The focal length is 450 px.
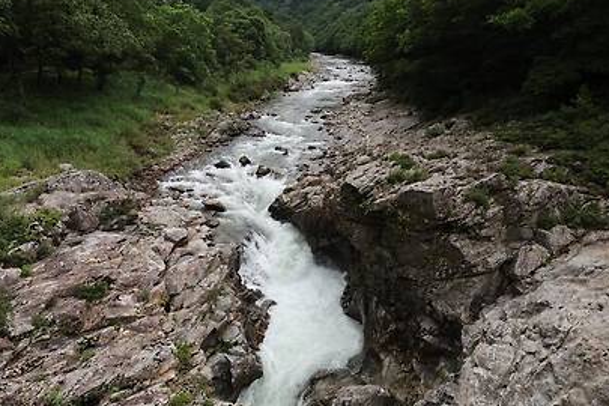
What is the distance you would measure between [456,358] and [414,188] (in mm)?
4417

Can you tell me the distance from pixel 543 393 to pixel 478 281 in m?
3.85

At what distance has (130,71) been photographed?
3169 cm

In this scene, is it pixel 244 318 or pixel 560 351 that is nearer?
pixel 560 351

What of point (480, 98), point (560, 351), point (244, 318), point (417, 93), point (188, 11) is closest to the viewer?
point (560, 351)

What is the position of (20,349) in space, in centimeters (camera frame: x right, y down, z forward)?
(-588, 303, 862)

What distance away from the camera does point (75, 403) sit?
7802 millimetres

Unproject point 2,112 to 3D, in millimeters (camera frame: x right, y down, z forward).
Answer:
(-14730, -4431, 19733)

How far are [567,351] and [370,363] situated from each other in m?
5.63

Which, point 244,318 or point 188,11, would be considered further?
point 188,11

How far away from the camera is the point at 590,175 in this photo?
11939 mm

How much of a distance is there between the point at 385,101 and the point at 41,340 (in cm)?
2719

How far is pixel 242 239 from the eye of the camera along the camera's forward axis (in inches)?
646

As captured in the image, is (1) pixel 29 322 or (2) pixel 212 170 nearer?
(1) pixel 29 322

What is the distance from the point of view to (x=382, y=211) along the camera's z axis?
524 inches

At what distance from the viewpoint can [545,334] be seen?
8.48 meters

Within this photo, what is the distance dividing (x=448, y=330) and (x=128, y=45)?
71.8 ft

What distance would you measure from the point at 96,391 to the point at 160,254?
490 cm

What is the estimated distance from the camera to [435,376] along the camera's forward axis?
11119 millimetres

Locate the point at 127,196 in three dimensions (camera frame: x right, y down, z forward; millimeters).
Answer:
(-6454, -253, 15387)

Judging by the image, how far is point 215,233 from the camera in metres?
16.1

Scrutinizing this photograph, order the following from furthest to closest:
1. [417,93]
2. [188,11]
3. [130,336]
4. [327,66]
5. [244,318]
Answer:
1. [327,66]
2. [188,11]
3. [417,93]
4. [244,318]
5. [130,336]

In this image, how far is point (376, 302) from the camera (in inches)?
530
